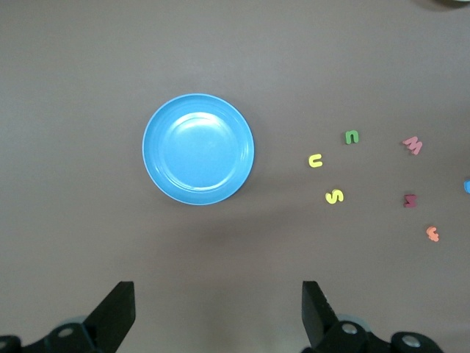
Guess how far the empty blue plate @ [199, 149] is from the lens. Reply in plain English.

The estimated depth of the empty blue plate @ [199, 149] from the camera is 20.5 in.

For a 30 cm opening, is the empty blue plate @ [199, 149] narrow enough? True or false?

True.

